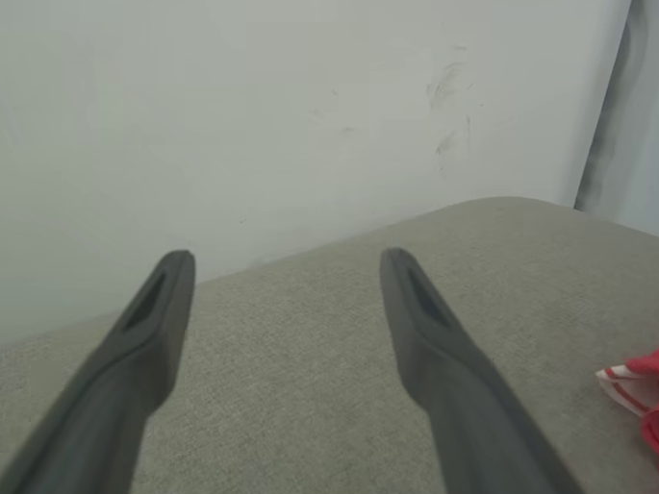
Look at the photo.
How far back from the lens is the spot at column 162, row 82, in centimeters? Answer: About 45.2 centimeters from the camera.
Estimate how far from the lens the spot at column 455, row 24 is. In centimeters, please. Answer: The camera is 67.7 centimeters from the spot at column 455, row 24.
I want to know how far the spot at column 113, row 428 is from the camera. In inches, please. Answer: Somewhere near 2.7 inches.
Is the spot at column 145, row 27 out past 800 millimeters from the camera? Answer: No
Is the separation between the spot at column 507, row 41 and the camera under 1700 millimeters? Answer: Yes
